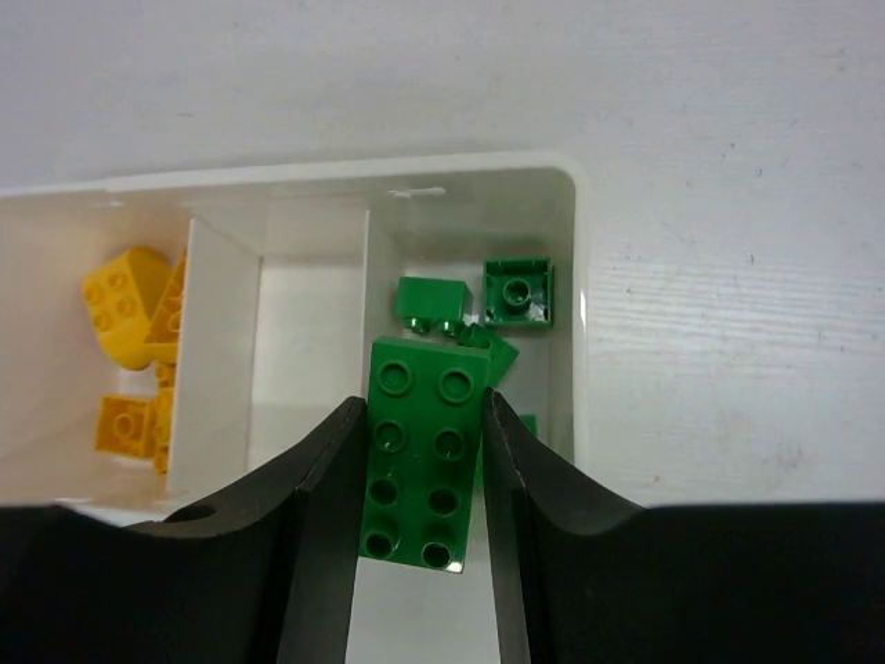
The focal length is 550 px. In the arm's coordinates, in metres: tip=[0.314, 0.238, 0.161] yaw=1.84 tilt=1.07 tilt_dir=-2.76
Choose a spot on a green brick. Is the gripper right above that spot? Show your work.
Green brick: pixel (425, 386)
Where the gripper would land: (426, 406)
Error right in the image ≈ 0.002 m
Error up in the image ≈ 0.005 m
Image right, in the arm's axes = (cos(yaw), sin(yaw)) = (cos(1.84), sin(1.84)) = (-0.266, 0.964)
Image up, in the arm's axes = (-sin(yaw), cos(yaw)) = (-0.964, -0.266)
Move = error right × image right + error up × image up = 0.002 × (-0.266, 0.964) + 0.005 × (-0.964, -0.266) = (-0.005, 0.001) m
Target = tip + move = (0.314, 0.238) + (-0.005, 0.001) = (0.309, 0.239) m
Distance to move = √((-0.005)² + 0.001²) = 0.005 m
Lined up (within 0.02 m)? 0.005 < 0.02, so yes
